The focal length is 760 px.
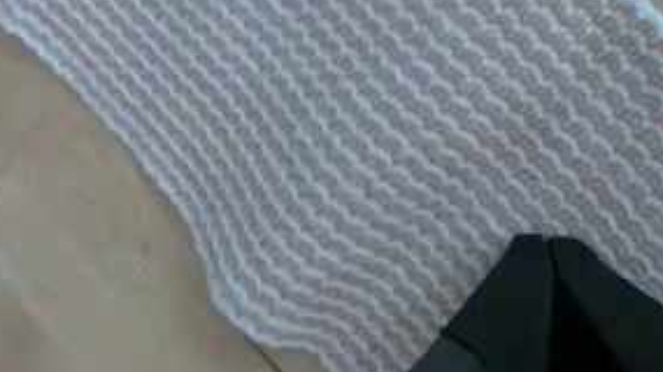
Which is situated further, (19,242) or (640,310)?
(19,242)

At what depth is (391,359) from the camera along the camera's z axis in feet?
0.392

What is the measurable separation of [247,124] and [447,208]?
0.119 ft

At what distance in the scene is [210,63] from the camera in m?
0.128

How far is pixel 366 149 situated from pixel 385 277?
0.020 meters

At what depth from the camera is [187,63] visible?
0.429 ft

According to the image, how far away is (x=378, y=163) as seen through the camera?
0.382ft

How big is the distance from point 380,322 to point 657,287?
0.141 ft

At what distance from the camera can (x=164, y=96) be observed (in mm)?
134

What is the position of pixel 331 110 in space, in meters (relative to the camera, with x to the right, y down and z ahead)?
(0.000, -0.012, 0.119)

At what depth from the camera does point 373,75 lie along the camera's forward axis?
11.5 cm

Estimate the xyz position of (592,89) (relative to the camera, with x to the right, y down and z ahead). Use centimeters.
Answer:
(3.6, -1.3, 10.0)

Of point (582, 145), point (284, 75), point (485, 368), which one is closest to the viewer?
point (485, 368)

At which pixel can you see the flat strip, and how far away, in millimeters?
[489,163], 108 millimeters

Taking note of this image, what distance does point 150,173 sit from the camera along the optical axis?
137 millimetres

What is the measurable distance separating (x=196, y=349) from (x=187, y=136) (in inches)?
1.45

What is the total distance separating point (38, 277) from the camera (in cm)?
15.1

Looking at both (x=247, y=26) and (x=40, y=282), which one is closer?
(x=247, y=26)
